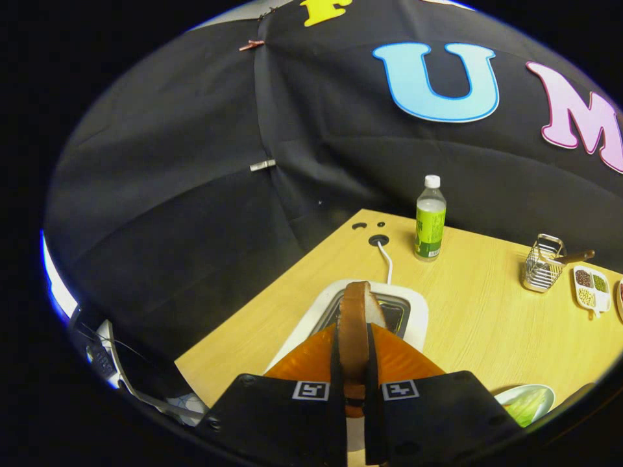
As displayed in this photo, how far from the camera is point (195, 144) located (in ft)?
1.864

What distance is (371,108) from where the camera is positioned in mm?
505

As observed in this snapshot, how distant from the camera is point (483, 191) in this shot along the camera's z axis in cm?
42.2

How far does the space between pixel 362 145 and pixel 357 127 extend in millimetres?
71

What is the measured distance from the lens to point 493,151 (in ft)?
1.131

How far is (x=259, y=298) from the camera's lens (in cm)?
46.4

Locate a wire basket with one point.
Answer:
[542,264]

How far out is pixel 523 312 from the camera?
22.1 cm

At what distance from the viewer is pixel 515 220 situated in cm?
38.3

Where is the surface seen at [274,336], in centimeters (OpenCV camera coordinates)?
(-7.9, 21.9, 35.8)

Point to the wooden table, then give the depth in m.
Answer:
(474, 305), 0.291 m

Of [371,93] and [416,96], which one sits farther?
[371,93]

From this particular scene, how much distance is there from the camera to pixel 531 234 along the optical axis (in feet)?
1.170

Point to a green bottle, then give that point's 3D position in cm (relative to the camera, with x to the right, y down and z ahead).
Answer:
(430, 219), at (23.7, -3.5, 37.9)

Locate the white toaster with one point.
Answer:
[412, 311]

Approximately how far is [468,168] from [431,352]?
509 mm

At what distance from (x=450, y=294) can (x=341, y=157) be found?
1.926 ft

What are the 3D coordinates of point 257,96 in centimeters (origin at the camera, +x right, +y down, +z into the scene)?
(-24.7, -60.7, 65.2)

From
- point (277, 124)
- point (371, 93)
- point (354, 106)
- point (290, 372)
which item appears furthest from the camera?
point (277, 124)

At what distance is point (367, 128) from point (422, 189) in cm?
27.2

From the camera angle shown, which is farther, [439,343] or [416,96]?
[416,96]
